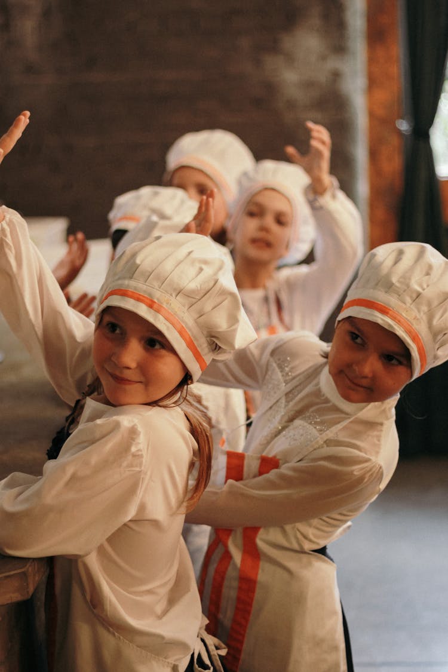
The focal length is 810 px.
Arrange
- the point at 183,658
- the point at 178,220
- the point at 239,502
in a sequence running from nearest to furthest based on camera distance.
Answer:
1. the point at 183,658
2. the point at 239,502
3. the point at 178,220

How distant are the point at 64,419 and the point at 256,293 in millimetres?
1030

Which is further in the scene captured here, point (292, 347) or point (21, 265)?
point (292, 347)

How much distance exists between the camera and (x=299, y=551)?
5.68 feet

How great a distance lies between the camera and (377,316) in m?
1.59

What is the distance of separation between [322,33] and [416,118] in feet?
2.32

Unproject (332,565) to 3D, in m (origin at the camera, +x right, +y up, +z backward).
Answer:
(0.24, -0.50, -1.76)

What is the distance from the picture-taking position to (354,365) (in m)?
1.63

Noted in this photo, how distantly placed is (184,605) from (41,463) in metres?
0.43

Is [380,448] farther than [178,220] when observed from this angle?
No

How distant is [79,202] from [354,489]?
3246mm

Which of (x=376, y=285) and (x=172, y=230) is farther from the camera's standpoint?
(x=172, y=230)

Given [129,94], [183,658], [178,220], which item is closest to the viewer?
[183,658]

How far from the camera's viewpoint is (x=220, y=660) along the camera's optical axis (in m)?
1.60

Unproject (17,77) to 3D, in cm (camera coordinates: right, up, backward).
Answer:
(-113, 141, -440)

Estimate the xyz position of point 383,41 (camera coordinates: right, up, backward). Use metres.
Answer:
(0.90, 1.66, -4.54)

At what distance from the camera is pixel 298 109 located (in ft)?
14.5

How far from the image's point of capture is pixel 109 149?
14.6ft

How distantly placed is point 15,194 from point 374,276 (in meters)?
3.28

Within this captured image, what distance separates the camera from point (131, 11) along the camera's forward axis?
4.34m

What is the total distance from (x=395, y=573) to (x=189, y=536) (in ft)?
3.88

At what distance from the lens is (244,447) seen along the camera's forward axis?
2.05m

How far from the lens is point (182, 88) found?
4438 millimetres
